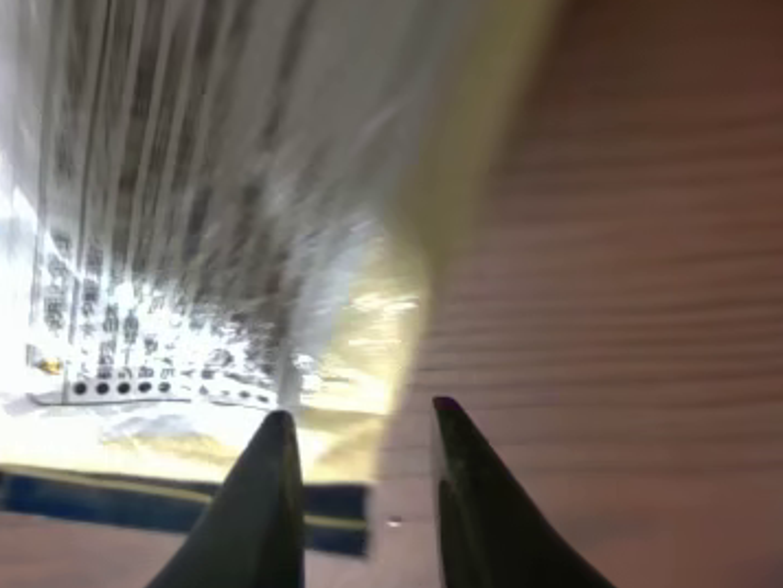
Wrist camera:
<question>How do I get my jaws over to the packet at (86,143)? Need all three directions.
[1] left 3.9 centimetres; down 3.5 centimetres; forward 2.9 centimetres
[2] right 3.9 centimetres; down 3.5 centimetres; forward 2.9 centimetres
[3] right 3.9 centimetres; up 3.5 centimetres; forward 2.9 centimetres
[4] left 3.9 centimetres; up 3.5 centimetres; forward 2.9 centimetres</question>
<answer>4</answer>
